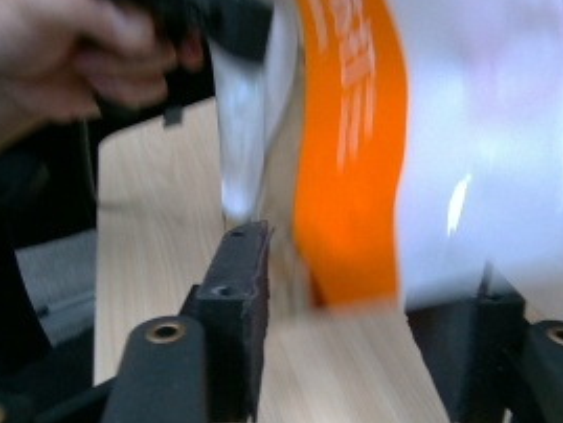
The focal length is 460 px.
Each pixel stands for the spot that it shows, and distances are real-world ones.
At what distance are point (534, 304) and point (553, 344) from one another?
6.95 inches

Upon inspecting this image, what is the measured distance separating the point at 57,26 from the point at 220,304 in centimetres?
20.2

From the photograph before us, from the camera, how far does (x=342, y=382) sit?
0.218 meters

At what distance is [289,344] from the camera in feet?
0.799

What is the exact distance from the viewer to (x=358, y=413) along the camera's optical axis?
20.4 cm

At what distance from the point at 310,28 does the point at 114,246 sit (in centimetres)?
28.7

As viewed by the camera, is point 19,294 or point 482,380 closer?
point 482,380

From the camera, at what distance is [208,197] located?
14.85 inches

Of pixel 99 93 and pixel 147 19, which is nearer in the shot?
pixel 147 19

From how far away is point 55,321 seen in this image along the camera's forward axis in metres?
1.213

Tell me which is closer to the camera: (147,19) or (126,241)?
(147,19)

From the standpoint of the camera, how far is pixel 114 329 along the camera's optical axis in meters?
0.282

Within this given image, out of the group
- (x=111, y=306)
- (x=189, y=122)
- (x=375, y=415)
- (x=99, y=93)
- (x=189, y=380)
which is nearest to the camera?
(x=189, y=380)

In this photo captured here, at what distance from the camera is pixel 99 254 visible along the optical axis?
347mm

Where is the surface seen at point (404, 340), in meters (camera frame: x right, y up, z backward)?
(0.063, -0.065, -0.227)

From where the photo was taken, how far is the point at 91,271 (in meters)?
1.326

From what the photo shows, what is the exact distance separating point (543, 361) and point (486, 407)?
0.021 meters

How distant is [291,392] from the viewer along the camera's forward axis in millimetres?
220

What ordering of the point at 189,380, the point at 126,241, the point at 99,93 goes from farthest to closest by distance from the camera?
the point at 126,241, the point at 99,93, the point at 189,380

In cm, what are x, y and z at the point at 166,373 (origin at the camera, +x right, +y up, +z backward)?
(-1.6, -2.3, -6.4)

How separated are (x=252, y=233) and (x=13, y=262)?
408mm

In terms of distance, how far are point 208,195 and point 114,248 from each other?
84 millimetres

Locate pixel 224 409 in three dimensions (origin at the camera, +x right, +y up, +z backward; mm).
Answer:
(-10, -36, -82)
